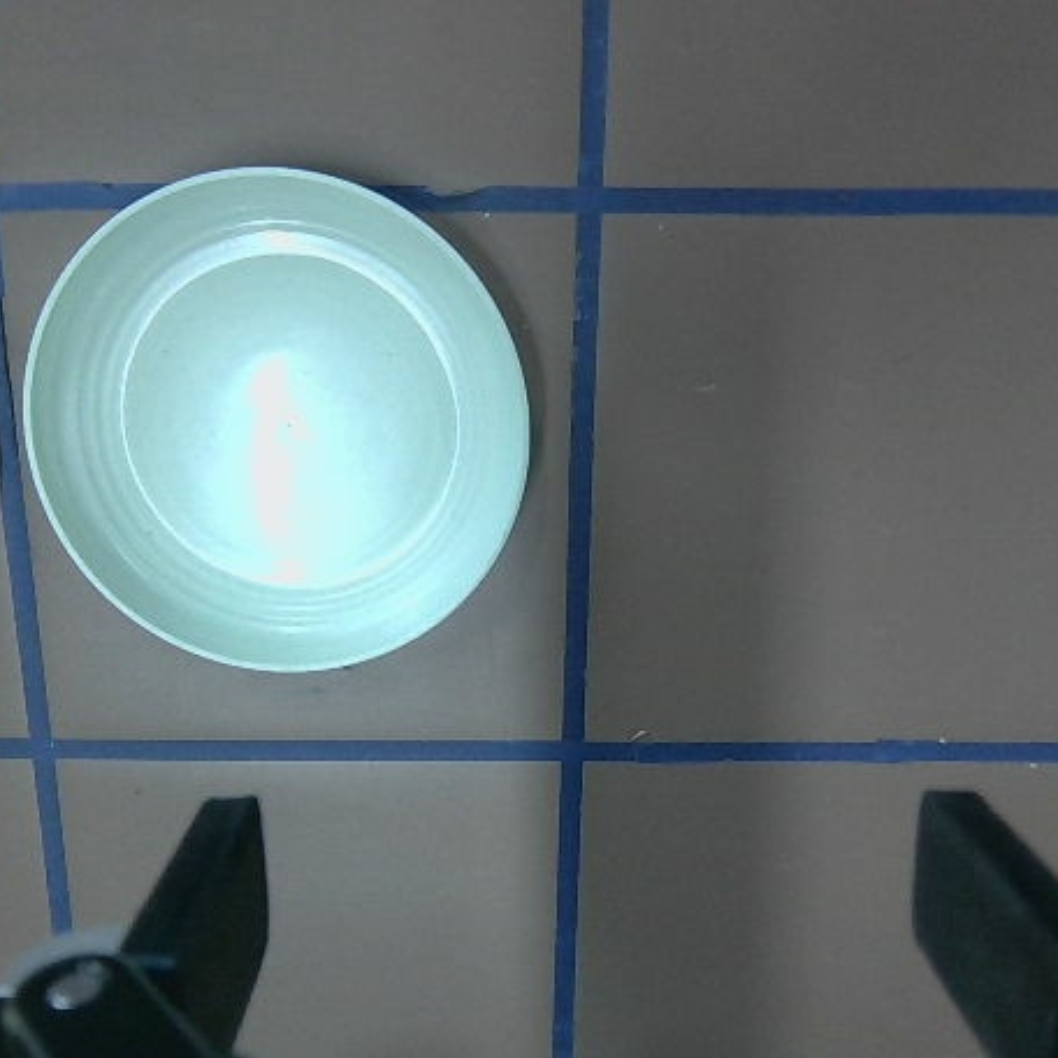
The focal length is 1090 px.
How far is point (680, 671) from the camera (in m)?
0.481
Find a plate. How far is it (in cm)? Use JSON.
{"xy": [277, 400], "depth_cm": 44.1}
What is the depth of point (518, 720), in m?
0.488
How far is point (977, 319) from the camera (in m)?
0.439
